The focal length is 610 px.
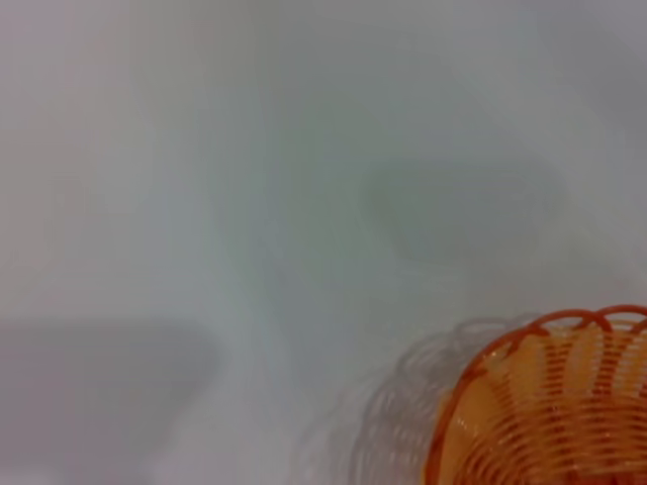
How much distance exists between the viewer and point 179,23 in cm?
31.7

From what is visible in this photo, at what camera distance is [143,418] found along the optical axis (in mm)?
236

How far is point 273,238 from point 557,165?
0.173 metres

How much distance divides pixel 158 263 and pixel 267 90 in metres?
0.110

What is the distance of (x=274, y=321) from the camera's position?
26.6 cm

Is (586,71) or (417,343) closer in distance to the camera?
(417,343)

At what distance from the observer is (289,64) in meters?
0.327

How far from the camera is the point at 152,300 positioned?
0.256 metres

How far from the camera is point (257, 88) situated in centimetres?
31.5

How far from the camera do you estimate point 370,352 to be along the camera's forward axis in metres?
0.272

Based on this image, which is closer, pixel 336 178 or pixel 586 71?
pixel 336 178

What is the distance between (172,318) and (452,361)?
126 millimetres

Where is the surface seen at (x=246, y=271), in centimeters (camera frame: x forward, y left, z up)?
(27.3, 3.1, -1.2)

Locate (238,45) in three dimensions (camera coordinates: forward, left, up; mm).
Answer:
(322, 41, 104)

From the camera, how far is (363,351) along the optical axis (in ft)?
0.891

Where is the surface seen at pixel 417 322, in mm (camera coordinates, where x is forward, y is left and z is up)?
(285, -46, -36)

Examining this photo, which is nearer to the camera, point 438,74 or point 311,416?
point 311,416

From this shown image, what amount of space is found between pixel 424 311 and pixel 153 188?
136mm

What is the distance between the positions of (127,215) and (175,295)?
0.042 meters

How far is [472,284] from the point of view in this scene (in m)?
0.301
